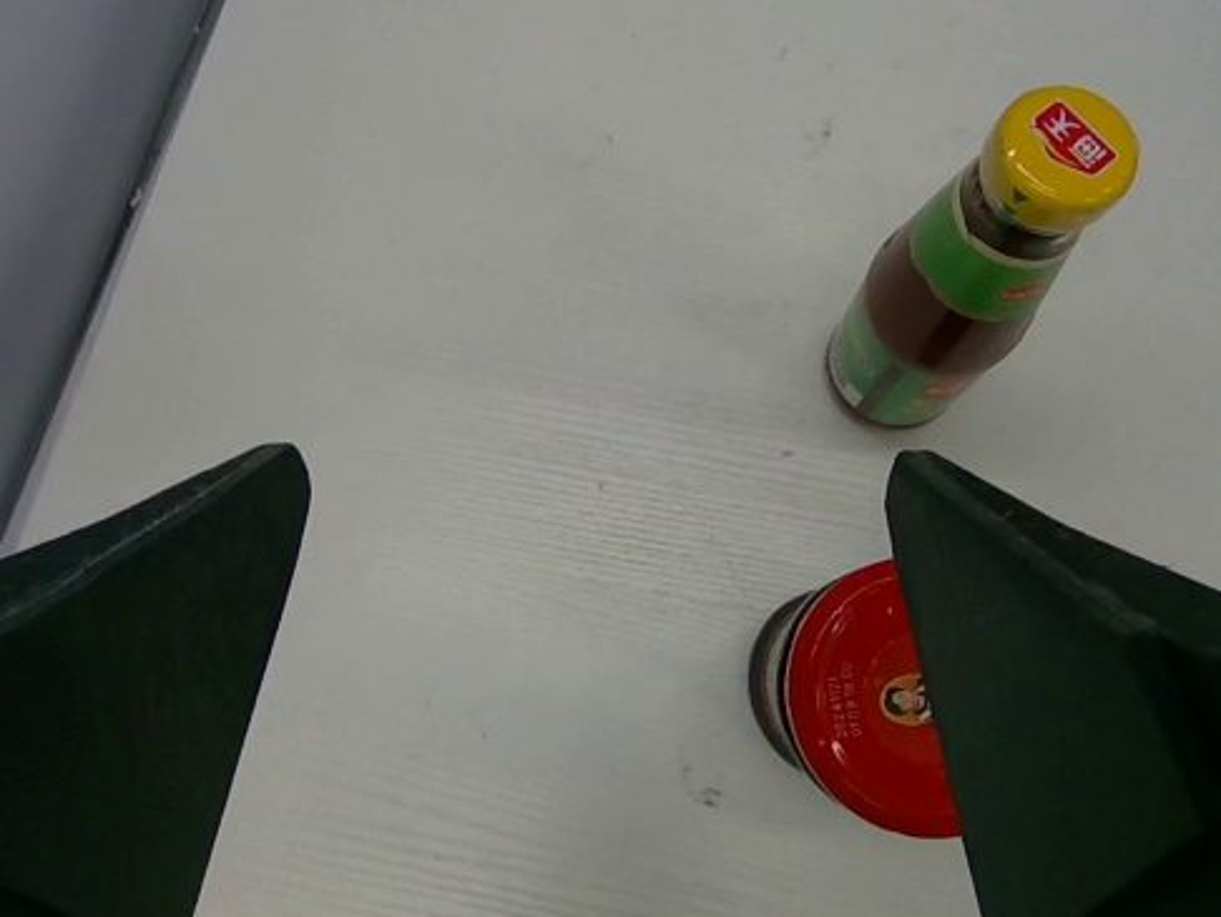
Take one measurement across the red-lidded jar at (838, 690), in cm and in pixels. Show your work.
Actual size ≈ 5.4 cm
Opposite edges: (815, 593), (869, 823)
Size in pixels = √((869 - 815)² + (823 - 593)²) = 236 px
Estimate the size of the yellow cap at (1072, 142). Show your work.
Actual size ≈ 3.2 cm
Opposite edges: (1011, 212), (1108, 103)
Size in pixels = √((1108 - 1011)² + (212 - 103)²) = 146 px
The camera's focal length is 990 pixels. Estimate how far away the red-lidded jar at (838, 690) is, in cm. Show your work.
Depth = focal length · actual size / size in pixels = 990 · 5.4 / 236 = 22.7 cm
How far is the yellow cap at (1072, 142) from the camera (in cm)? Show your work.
Depth = focal length · actual size / size in pixels = 990 · 3.2 / 146 = 21.7 cm
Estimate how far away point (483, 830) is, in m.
0.349
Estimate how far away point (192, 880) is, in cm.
11.2
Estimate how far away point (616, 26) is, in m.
0.448
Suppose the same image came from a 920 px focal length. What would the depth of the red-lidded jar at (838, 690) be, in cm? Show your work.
Depth = focal length · actual size / size in pixels = 920 · 5.4 / 236 = 21.1 cm
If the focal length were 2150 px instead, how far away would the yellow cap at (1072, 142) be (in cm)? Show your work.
Depth = focal length · actual size / size in pixels = 2150 · 3.2 / 146 = 47.1 cm
